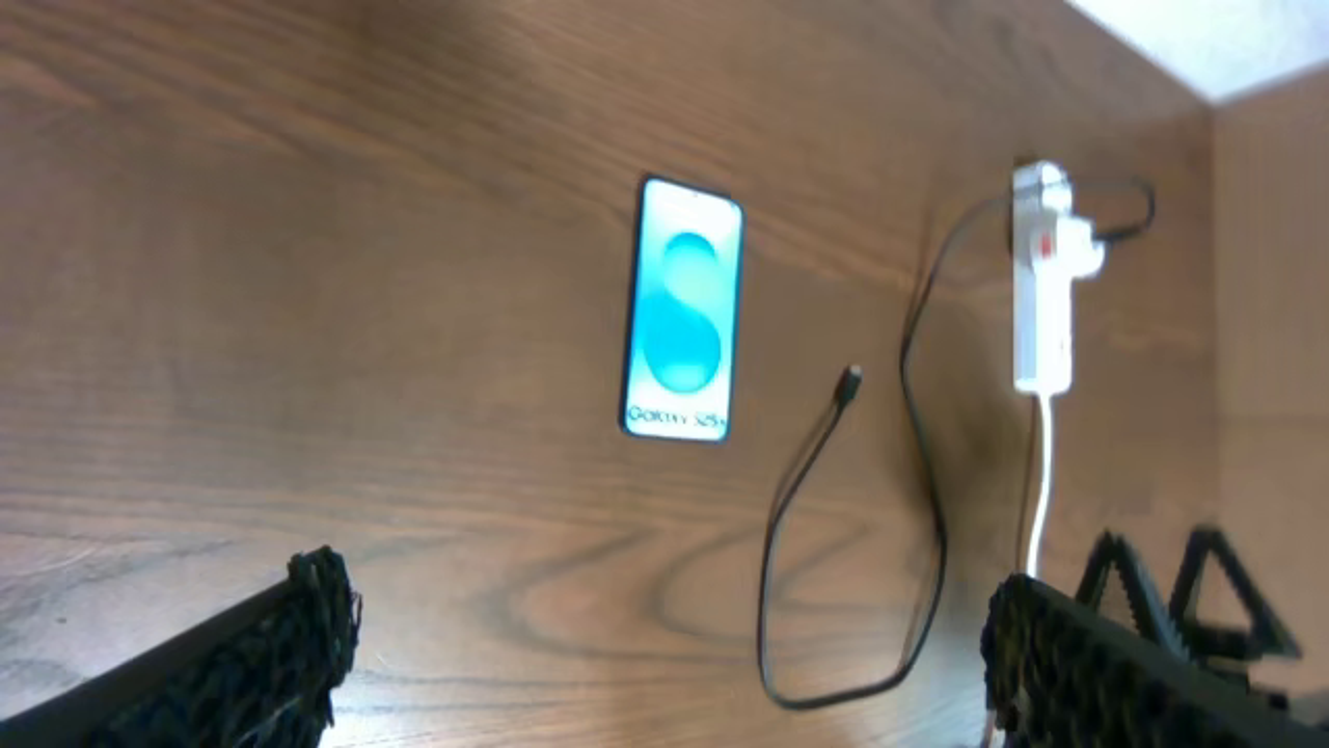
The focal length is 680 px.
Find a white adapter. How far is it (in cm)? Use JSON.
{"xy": [1053, 248], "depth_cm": 57.5}
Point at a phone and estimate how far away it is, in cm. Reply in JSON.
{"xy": [690, 219], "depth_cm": 42.7}
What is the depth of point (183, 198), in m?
0.294
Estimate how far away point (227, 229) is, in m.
0.302
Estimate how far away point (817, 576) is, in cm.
47.9
